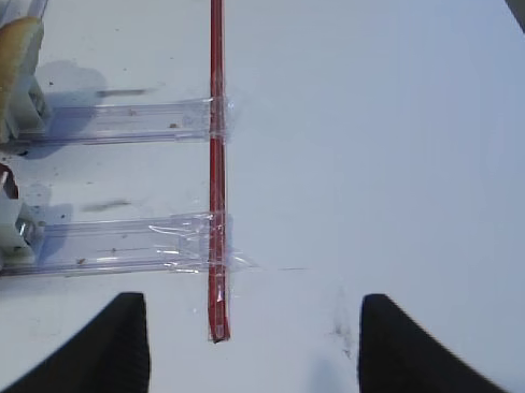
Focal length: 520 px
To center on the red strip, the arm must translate left.
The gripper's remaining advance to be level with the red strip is 0.151 m.
